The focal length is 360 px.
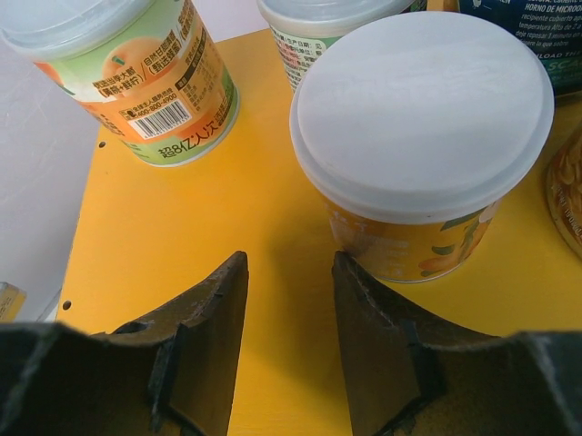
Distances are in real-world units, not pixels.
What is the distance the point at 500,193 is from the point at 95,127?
0.680 metres

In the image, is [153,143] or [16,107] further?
[16,107]

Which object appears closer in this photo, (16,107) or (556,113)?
(556,113)

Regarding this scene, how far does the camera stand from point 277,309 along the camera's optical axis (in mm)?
154

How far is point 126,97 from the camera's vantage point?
0.509ft

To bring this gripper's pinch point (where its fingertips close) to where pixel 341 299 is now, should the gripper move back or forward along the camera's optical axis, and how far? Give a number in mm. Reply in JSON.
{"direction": "back", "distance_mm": 27}

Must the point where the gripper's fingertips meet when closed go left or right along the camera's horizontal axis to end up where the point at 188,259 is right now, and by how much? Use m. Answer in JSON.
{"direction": "left", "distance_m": 0.050}

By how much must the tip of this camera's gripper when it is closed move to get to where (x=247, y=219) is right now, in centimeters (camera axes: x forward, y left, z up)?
(2.6, 2.1, 1.6)

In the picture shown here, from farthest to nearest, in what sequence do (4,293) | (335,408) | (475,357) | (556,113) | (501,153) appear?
1. (4,293)
2. (556,113)
3. (335,408)
4. (501,153)
5. (475,357)

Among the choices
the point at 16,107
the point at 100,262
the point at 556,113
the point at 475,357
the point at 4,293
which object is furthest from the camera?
the point at 16,107

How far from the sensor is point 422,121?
8.5 cm

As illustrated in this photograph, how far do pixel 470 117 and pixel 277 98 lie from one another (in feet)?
0.459

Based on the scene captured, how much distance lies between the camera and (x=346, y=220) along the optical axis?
4.01 inches

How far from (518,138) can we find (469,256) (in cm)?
7.6

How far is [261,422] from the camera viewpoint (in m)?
0.137

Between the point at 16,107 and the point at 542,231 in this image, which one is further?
the point at 16,107

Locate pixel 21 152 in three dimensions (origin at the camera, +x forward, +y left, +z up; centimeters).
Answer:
(53.6, 41.6, 10.0)

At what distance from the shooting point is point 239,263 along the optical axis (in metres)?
0.126

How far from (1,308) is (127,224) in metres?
0.207

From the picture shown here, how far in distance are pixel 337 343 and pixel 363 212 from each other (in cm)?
7.5

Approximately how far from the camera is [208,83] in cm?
17.8

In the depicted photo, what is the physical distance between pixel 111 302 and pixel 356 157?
0.149 meters

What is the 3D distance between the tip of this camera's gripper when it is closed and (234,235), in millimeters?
38

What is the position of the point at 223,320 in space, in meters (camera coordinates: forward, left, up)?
(0.093, 0.018, -0.027)

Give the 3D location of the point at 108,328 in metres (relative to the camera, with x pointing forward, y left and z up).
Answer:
(0.169, 0.089, -0.053)

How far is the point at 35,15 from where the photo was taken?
13.2 cm

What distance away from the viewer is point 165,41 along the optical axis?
14.8 cm
